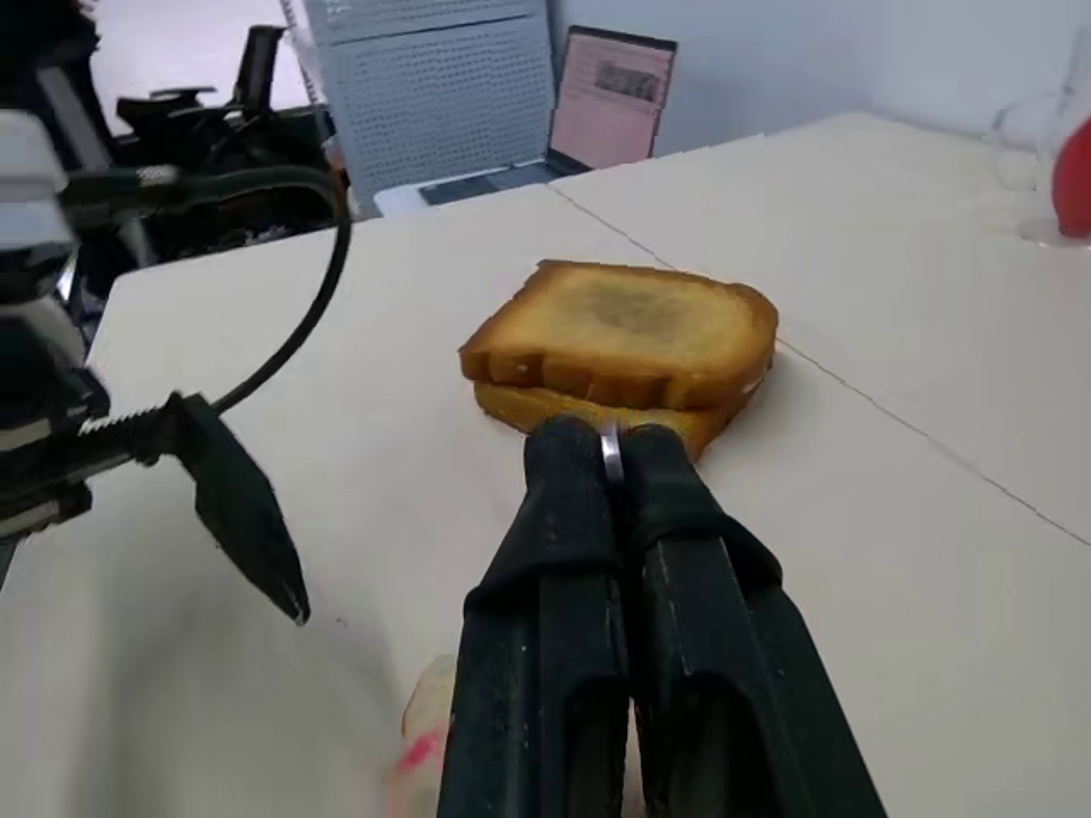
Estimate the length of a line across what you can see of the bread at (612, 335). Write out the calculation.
Real size ≈ 13.6 cm
Edge pixels: (486, 321), (771, 353)
Size in pixels = √((771 - 486)² + (353 - 321)²) = 287 px
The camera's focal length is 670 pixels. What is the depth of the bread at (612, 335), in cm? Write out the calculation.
Depth = focal length · real size / size in pixels = 670 · 13.6 / 287 = 31.7 cm
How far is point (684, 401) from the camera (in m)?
0.288
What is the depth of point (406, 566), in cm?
25.7
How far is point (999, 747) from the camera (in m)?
0.184
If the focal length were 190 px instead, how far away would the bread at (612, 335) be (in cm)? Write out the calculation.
Depth = focal length · real size / size in pixels = 190 · 13.6 / 287 = 9.0 cm
